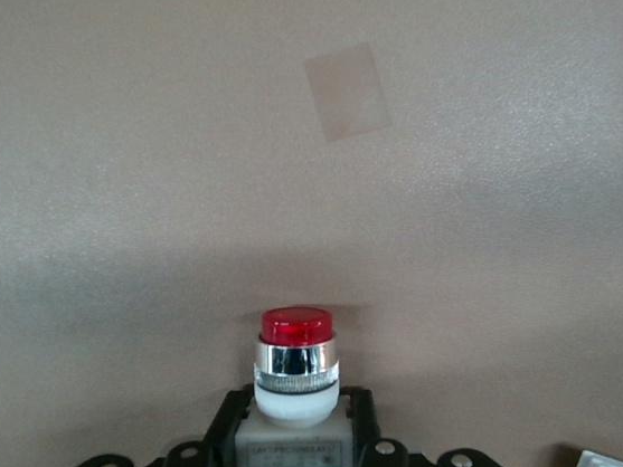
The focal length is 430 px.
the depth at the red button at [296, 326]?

0.135m

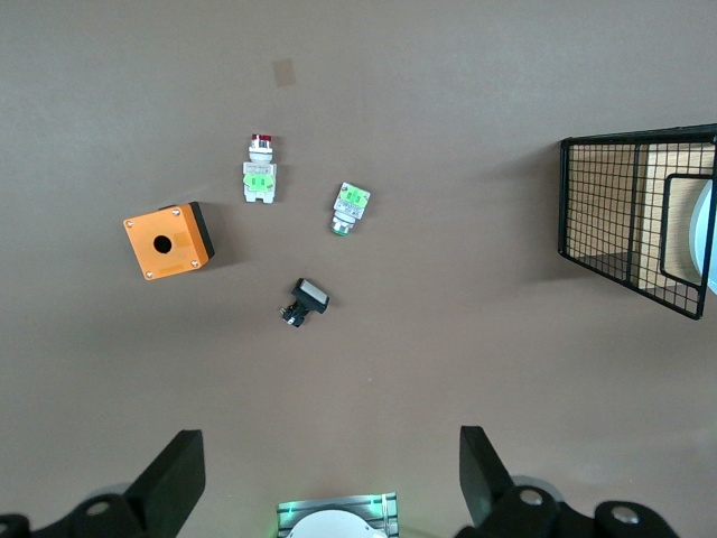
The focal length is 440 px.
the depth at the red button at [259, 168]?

0.530m

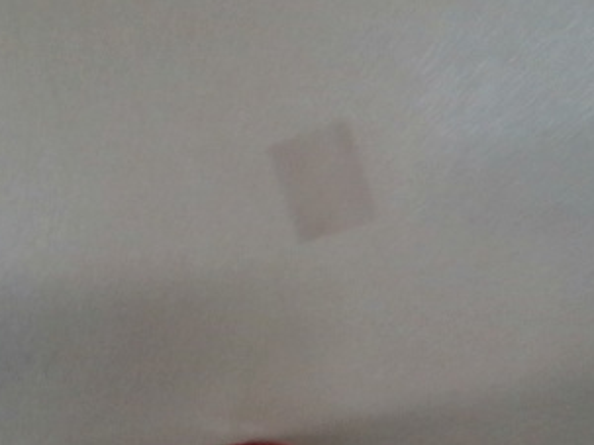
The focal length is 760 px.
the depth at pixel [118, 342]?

0.221m

